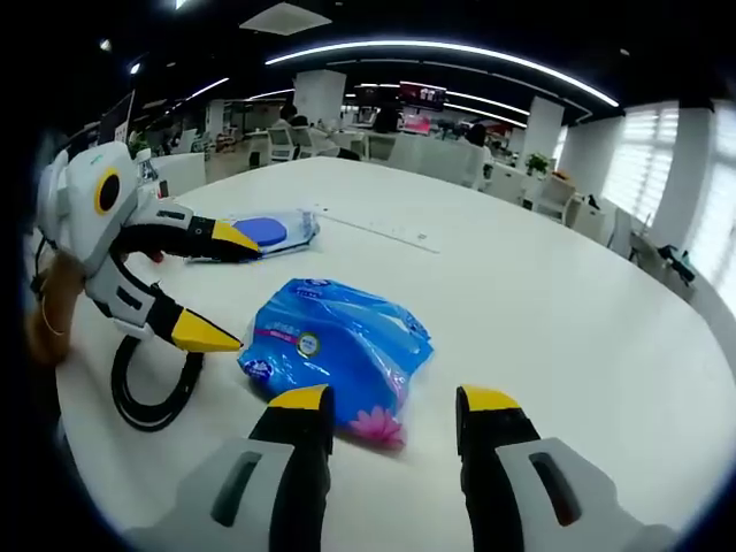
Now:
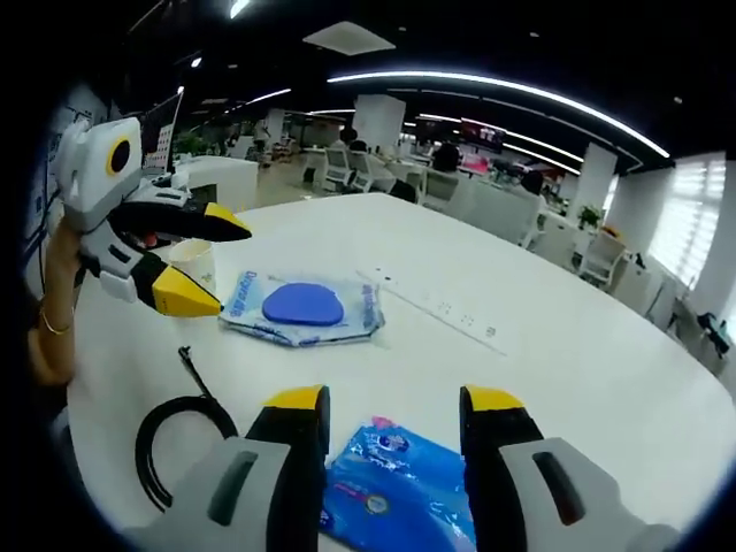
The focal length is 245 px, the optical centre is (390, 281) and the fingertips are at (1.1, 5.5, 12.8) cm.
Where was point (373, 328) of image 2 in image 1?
[310, 237]
